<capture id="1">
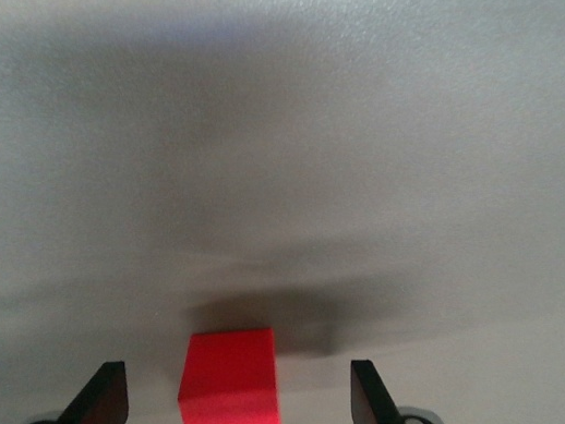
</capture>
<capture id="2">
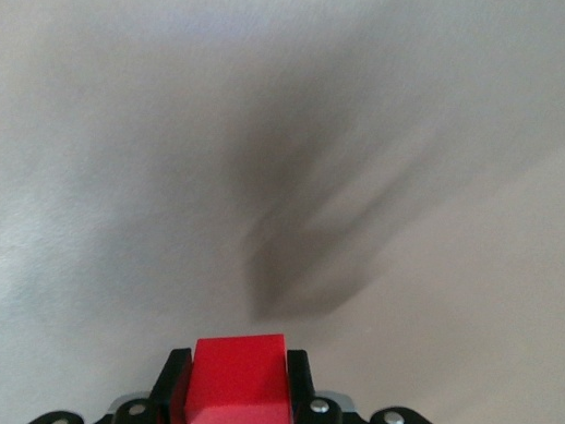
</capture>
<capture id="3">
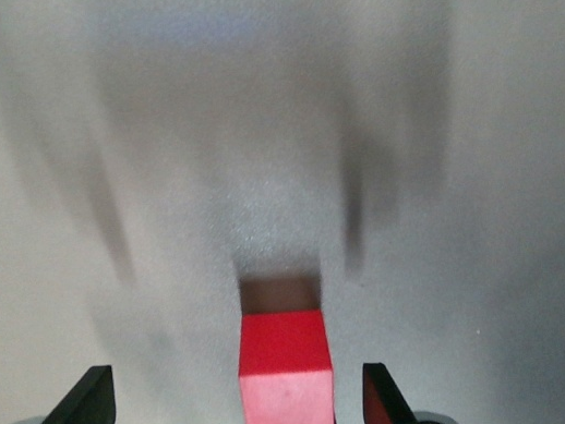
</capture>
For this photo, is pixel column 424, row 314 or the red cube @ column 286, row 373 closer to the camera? red cube @ column 286, row 373
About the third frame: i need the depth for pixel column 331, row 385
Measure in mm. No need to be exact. 154
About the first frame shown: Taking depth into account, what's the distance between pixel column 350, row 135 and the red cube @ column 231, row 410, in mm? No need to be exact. 107
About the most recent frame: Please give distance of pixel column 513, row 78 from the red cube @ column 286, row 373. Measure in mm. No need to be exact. 131
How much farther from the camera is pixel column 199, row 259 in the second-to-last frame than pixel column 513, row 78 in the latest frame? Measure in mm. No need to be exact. 40
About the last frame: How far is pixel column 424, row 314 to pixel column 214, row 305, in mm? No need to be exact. 94
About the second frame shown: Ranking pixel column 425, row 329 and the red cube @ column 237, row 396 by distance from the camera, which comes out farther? pixel column 425, row 329
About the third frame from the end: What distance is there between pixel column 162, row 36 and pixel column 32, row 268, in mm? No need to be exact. 102
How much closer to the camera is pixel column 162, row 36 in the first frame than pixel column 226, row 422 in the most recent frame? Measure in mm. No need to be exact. 82
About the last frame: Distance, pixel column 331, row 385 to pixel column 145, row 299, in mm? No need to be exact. 85
